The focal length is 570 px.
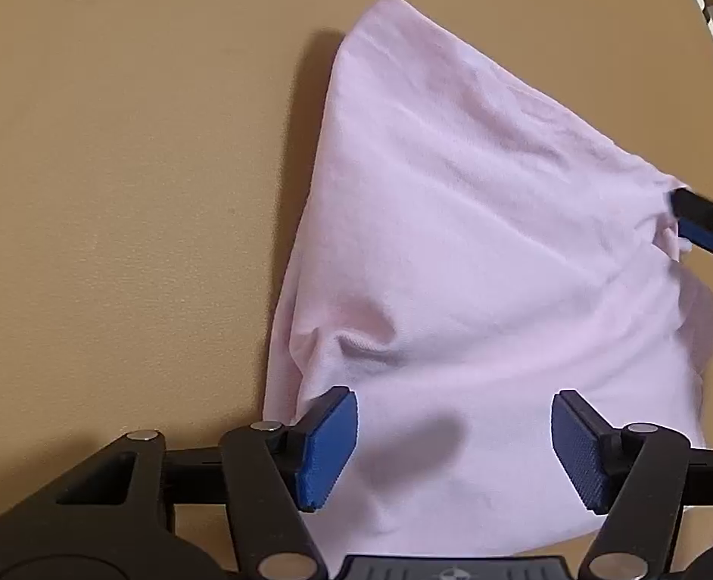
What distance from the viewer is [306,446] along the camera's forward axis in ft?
0.336

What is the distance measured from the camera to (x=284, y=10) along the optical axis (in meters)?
0.144

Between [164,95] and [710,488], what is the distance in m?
0.139

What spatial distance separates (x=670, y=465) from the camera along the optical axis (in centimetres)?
8.0

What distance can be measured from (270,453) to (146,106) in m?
0.082

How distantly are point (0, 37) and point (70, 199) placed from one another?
1.60 inches

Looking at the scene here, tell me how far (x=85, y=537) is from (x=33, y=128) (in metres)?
0.083

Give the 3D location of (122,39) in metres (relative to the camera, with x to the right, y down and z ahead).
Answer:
(-0.057, -0.056, 0.116)

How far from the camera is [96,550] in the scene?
65mm

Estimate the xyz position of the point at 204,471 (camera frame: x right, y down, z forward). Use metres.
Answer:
(-0.028, 0.032, 0.095)

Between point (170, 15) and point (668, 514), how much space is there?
14.5cm

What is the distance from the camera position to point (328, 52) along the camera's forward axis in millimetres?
154

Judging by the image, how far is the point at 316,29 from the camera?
0.495 ft

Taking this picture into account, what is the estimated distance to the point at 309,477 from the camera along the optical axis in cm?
10.0

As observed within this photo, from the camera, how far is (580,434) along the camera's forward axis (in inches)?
4.19

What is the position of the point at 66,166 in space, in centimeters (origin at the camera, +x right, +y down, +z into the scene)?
(-6.4, -2.5, 11.1)

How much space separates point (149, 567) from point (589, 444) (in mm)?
81

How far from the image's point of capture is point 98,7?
0.367 feet
